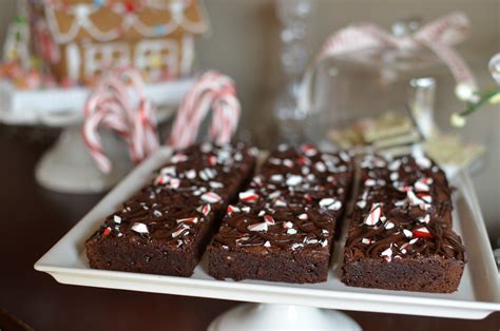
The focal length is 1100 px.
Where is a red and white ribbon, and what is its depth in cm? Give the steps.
Location: (386, 40)
Edges: (310, 63), (464, 38)
Size in the image = √((464 - 310)² + (63 - 38)²) = 156 px
Actual size ≈ 20.0 cm
Depth = focal length × actual size / size in the image = 1100 × 20.0 / 156 = 141.0 cm
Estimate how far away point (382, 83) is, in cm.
151.2
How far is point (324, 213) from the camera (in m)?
1.082
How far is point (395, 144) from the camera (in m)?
1.361
